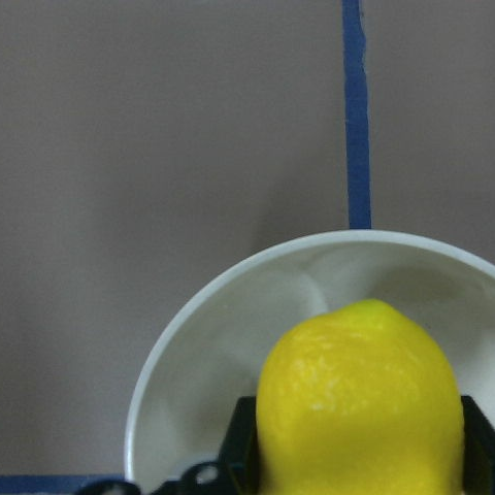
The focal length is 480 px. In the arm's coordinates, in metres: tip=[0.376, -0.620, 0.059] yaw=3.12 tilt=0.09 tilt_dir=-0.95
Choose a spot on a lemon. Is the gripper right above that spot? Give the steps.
Lemon: pixel (358, 397)
Where the gripper would land: (353, 420)
Offset right in the image ≈ 0.001 m
Offset up in the image ≈ 0.020 m
Image right, in the arm's axes = (cos(yaw), sin(yaw)) = (cos(3.12), sin(3.12)) = (-1.000, 0.022)
Image up, in the arm's axes = (-sin(yaw), cos(yaw)) = (-0.022, -1.000)
Move = offset right × image right + offset up × image up = 0.001 × (-1.000, 0.022) + 0.020 × (-0.022, -1.000) = (-0.001, -0.020) m
Target = tip + move = (0.376, -0.620) + (-0.001, -0.020) = (0.375, -0.640) m
Length of the move = √((-0.001)² + (-0.020)²) = 0.02002 m
Lined up (within 0.02 m)? 0.02002 ≥ 0.02, so no
